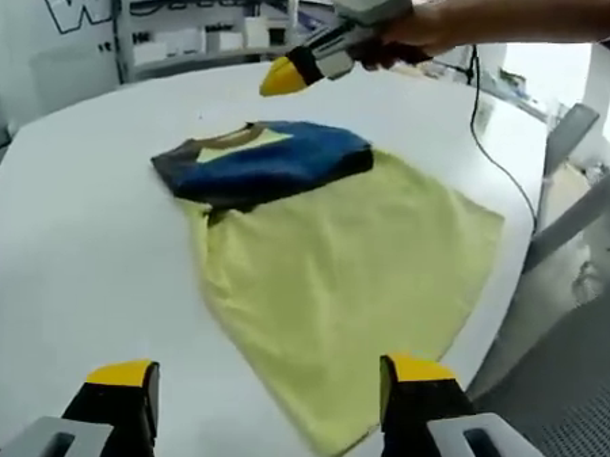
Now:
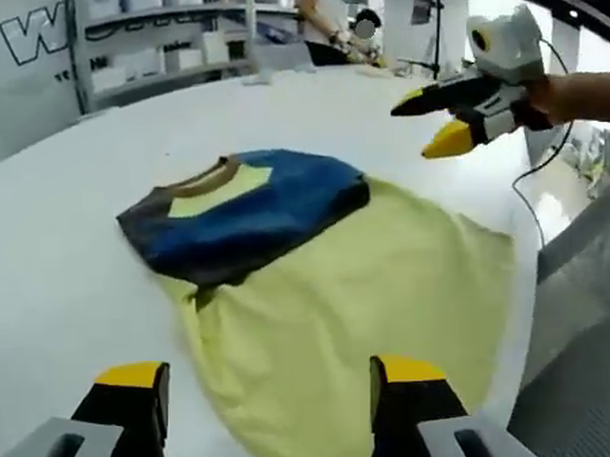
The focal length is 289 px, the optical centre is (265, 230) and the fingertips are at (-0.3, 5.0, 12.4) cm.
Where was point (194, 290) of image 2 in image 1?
[209, 209]
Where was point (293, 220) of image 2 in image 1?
[302, 169]
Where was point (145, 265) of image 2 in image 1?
[170, 191]
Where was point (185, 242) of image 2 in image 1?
[207, 176]
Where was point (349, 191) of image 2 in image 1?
[354, 156]
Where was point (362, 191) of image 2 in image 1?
[367, 158]
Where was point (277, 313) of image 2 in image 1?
[275, 235]
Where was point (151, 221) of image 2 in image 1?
[180, 164]
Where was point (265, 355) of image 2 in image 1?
[259, 264]
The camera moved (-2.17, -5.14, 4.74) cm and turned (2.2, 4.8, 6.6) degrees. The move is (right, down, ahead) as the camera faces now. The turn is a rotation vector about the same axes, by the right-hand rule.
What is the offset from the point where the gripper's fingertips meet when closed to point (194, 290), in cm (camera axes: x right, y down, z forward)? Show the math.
Same point in image 1: (209, 209)
Lens distortion: small
Without the rotation = (209, 209) rotated by (-2.2, -4.8, -6.6) degrees = (182, 228)
Disparity in y = 228 - 290 = -62 px
Pixels from centre = 228 - 230 = -2 px
Depth = (focal length * move down - pixels from centre * move ahead) / disparity = (289 * (-5.14) - (-2) * 4.74) / (-62) = (-1485.46 - (-9.48)) / (-62) = -1475.98 / (-62) = 23.8 cm
Right of the camera ≈ -6.1 cm
Down from the camera ≈ 5.2 cm
From the fingertips = (right, down, depth) - fingertips = (-6.1, 5.2, 23.8) - (-0.3, 5.0, 12.4) = (-5.8, 0.2, 11.4) cm
Between the fingers? no
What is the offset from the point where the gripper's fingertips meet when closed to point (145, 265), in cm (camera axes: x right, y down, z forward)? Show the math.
Same point in image 1: (170, 191)
Lens distortion: small
Without the rotation = (170, 191) rotated by (-2.2, -4.8, -6.6) degrees = (139, 214)
Disparity in y = 214 - 265 = -51 px
Pixels from centre = 214 - 230 = -16 px
Depth = (focal length * move down - pixels from centre * move ahead) / disparity = (289 * (-5.14) - (-16) * 4.74) / (-51) = (-1485.46 - (-75.84)) / (-51) = -1409.62 / (-51) = 27.6 cm
Right of the camera ≈ -12.3 cm
Down from the camera ≈ 3.5 cm
From the fingertips = (right, down, depth) - fingertips = (-12.3, 3.5, 27.6) - (-0.3, 5.0, 12.4) = (-12.0, -1.5, 15.2) cm
Between the fingers? no
